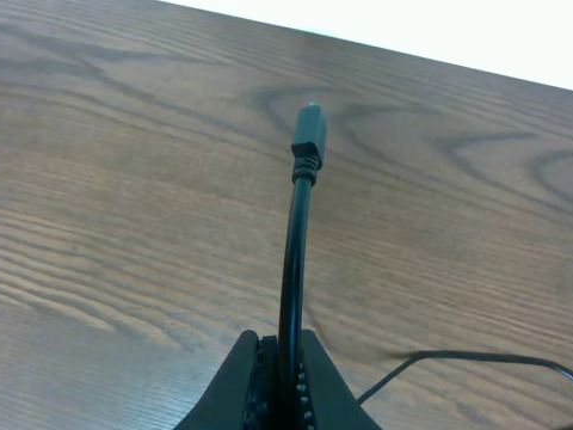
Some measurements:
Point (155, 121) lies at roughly 395 mm from the camera.
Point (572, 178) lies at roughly 397 mm from the camera.
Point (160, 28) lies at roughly 428 mm from the camera.
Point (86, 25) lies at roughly 425 mm from the camera.
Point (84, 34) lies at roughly 422 mm from the camera.
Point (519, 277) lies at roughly 365 mm from the camera.
